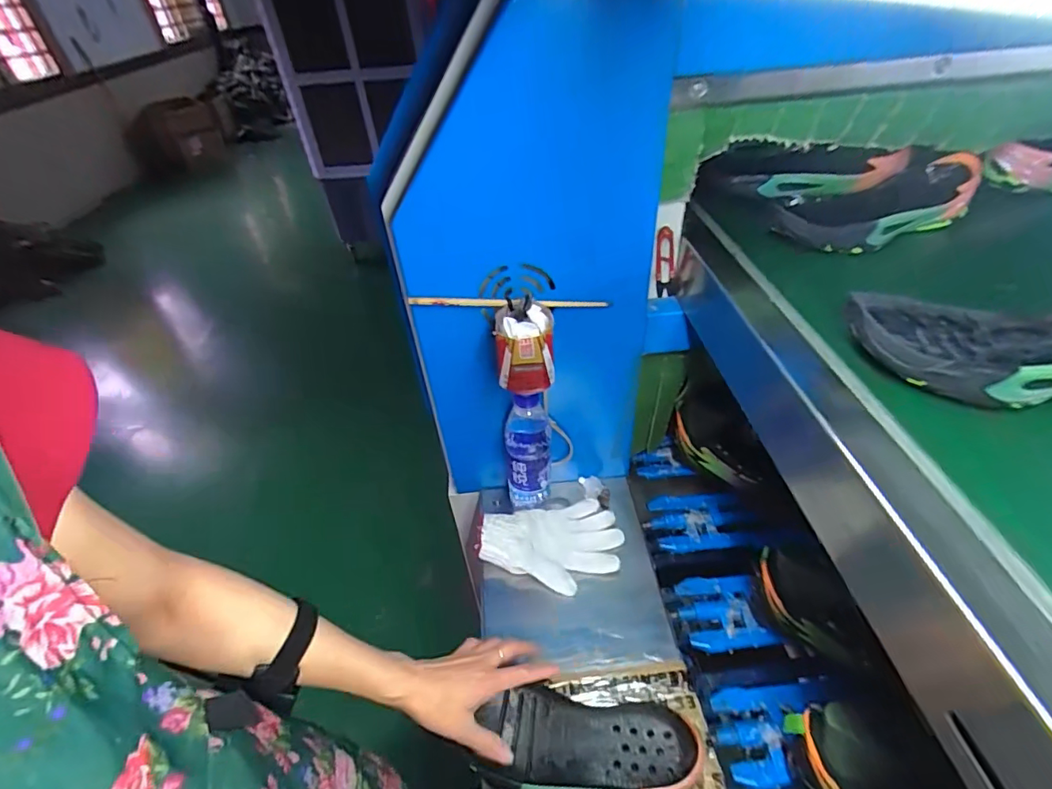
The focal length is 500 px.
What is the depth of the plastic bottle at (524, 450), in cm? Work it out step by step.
Edges: (527, 394), (527, 508)
True span ≈ 16.2 cm
Span in pixels = 508 − 394 = 114 px
Distance = focal length × true span / span in pixels = 500 × 16.2 / 114 = 71.1 cm
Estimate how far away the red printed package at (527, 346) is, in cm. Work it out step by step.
Edges: (523, 297), (526, 394)
True span ≈ 11.2 cm
Span in pixels = √((526 − 523)² + (394 − 297)²) = 97 px
Distance = focal length × true span / span in pixels = 500 × 11.2 / 97 = 57.7 cm
